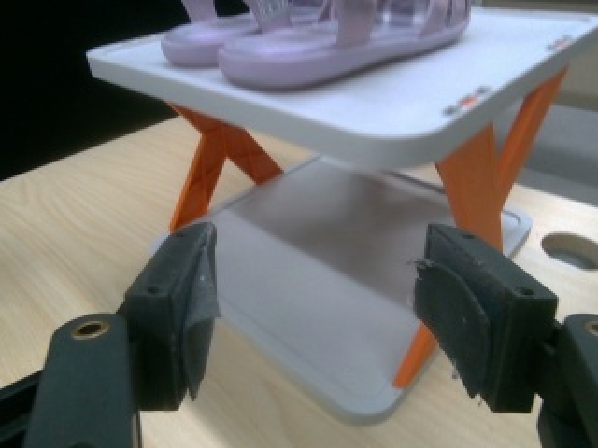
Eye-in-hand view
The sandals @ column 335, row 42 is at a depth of 17.9 cm.
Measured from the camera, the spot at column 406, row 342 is 25.9 cm away.
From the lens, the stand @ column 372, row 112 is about 14.7 cm away.
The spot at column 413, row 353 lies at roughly 22.9 cm from the camera.
